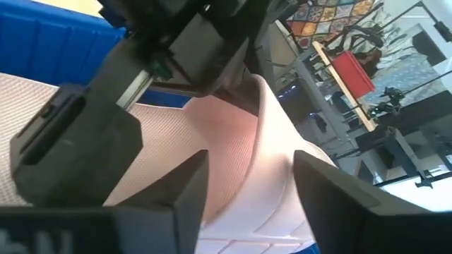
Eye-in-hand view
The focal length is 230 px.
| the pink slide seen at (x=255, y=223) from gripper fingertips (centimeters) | 2.7 |
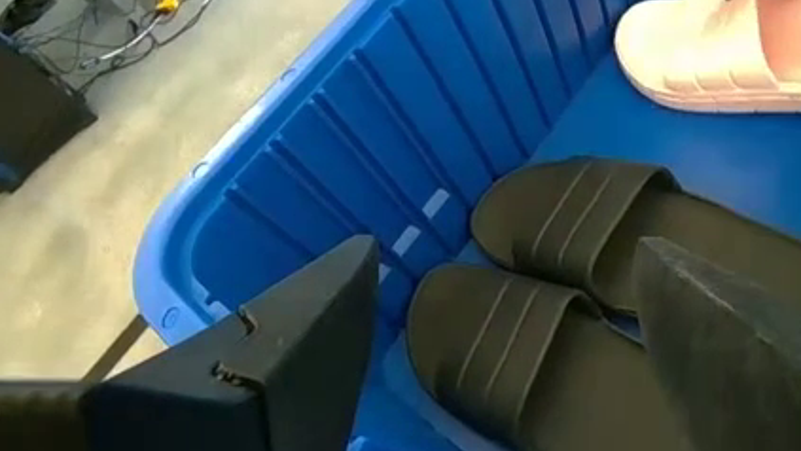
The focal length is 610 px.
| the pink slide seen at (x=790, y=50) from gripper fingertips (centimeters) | 37.8 |
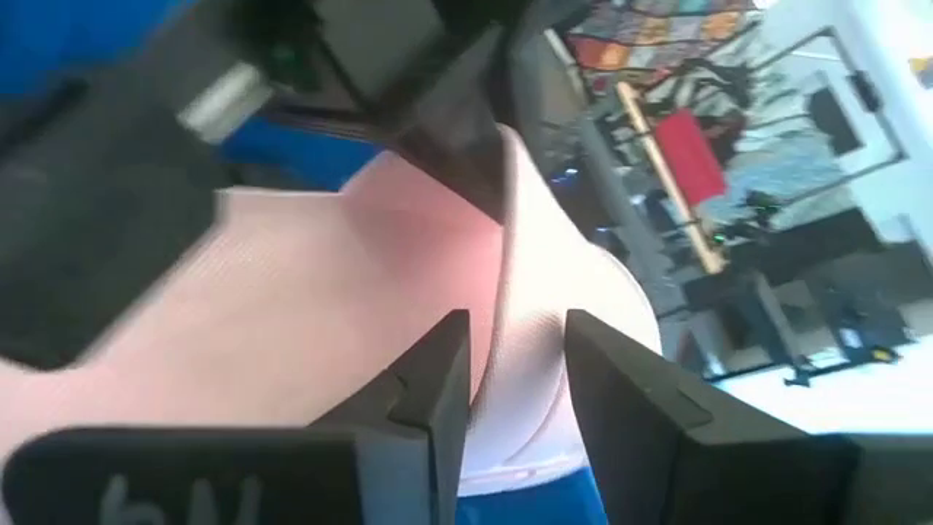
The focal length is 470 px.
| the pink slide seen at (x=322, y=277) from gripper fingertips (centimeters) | 9.5 |
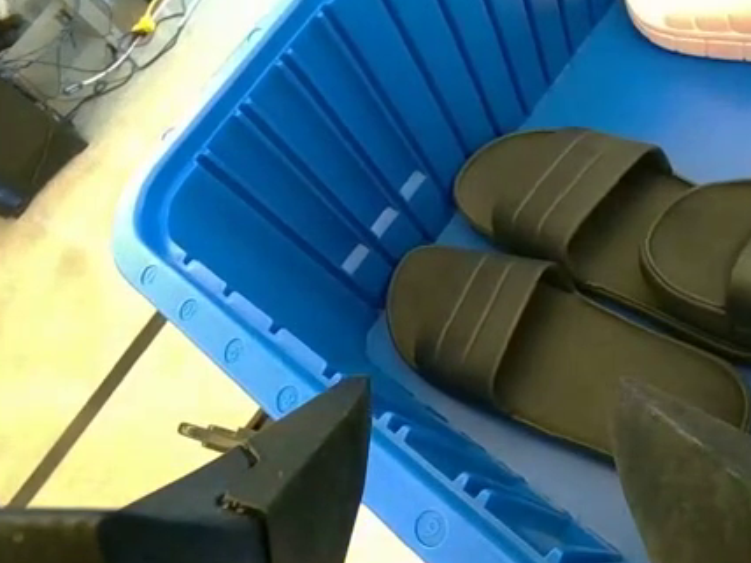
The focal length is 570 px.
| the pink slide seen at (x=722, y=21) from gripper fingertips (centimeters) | 38.2 |
